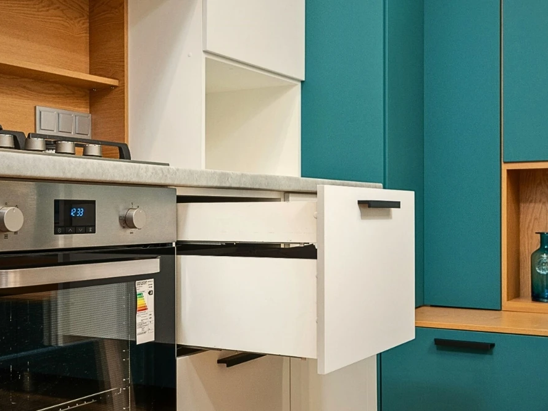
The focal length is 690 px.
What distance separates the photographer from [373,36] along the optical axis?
226cm

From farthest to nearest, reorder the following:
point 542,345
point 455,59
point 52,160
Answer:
1. point 455,59
2. point 542,345
3. point 52,160

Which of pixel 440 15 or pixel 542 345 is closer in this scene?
pixel 542 345

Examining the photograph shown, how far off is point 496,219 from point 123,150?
1.37 m

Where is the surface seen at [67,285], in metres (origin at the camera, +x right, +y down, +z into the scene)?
(-0.34, 0.13, 1.12)

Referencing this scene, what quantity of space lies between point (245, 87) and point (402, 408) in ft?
3.88

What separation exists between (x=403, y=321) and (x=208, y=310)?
0.44 metres

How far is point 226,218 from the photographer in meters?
1.30

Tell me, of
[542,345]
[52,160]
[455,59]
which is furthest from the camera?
[455,59]

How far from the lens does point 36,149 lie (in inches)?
54.5

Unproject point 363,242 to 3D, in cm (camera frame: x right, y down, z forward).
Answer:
(17, 7, 131)

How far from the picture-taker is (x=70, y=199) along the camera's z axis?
113 cm

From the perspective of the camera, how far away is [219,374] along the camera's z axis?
1432 millimetres

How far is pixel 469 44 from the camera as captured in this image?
2473 mm

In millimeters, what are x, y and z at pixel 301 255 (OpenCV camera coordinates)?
(49, 90, 1225)

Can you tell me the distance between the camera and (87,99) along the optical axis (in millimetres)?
2119

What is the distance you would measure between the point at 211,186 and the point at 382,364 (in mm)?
1074

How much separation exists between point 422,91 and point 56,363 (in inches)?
72.1

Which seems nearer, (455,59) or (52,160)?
(52,160)

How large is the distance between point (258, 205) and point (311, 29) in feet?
4.16

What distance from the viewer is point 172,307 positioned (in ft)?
4.31

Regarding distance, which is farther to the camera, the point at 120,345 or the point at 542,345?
the point at 542,345

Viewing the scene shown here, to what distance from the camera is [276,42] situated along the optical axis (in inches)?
87.1
